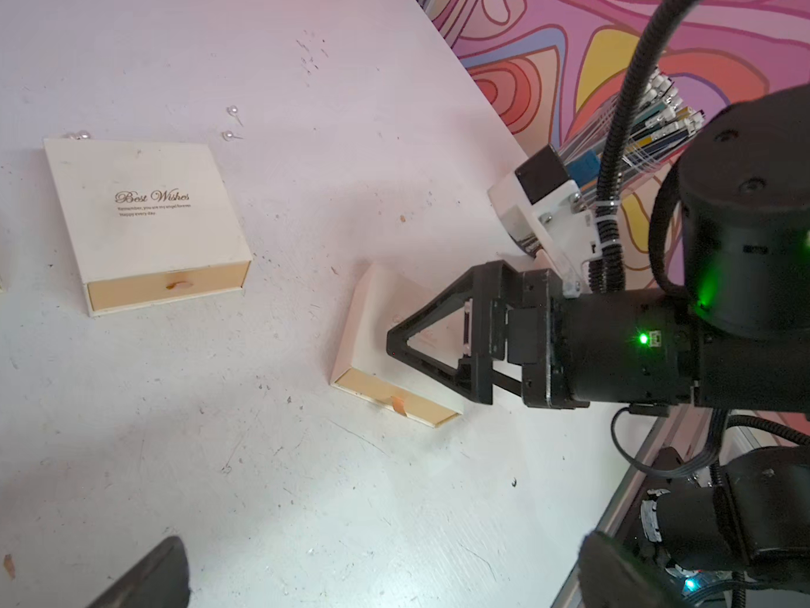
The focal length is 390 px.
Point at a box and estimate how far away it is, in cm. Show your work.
Pixel: (155, 234)
Endpoints: (69, 234), (225, 192)
Apparent span = sqrt((225 - 69)^2 + (234 - 192)^2) = 162 px
Real span ≈ 9.0 cm
Depth = focal length * real span / apparent span = 390 * 9.0 / 162 = 21.7 cm
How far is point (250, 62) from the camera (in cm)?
38.4
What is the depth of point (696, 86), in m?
0.480
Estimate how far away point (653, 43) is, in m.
0.136
